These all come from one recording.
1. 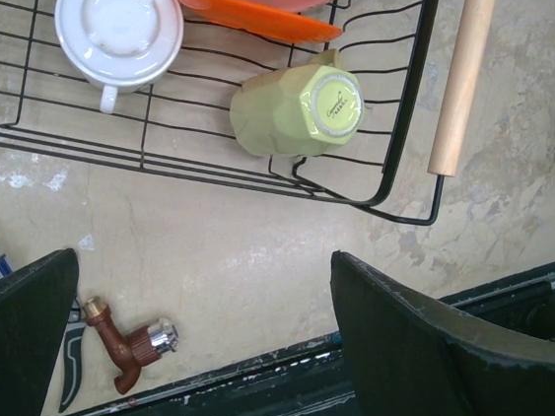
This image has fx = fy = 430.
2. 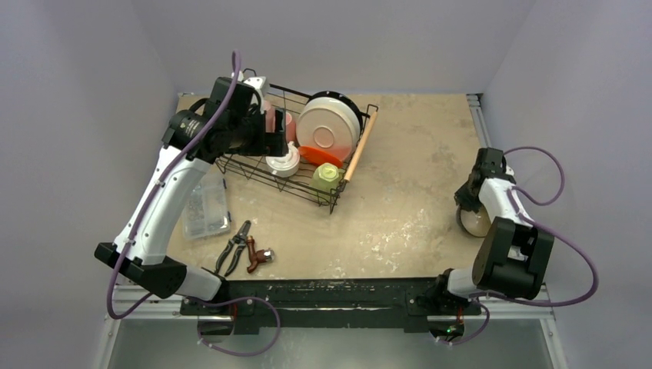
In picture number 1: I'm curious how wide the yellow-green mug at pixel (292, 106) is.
0.074 meters

